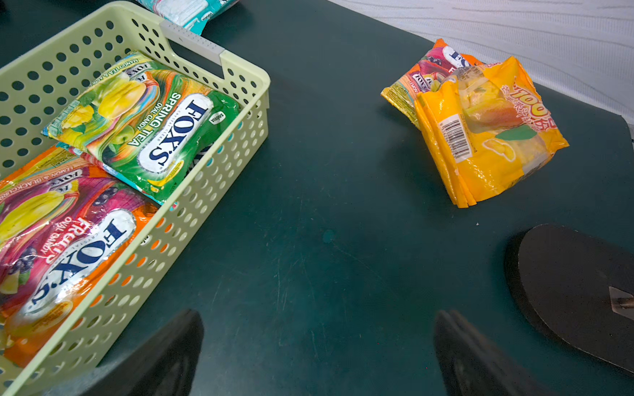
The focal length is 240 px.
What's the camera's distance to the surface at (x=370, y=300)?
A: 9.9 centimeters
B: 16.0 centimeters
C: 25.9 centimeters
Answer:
C
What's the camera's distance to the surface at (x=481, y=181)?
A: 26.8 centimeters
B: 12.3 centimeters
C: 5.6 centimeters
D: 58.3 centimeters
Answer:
A
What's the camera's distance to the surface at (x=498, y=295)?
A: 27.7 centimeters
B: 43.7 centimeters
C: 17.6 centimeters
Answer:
A
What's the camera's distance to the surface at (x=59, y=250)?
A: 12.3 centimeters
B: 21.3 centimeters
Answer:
B
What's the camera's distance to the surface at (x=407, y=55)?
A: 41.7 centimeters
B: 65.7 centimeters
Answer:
A
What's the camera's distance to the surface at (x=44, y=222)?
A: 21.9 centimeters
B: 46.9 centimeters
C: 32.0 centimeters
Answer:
A
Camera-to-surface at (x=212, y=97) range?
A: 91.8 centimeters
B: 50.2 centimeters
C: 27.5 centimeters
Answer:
C
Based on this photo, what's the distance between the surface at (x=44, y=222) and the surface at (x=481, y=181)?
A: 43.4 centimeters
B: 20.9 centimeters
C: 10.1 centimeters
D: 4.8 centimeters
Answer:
A
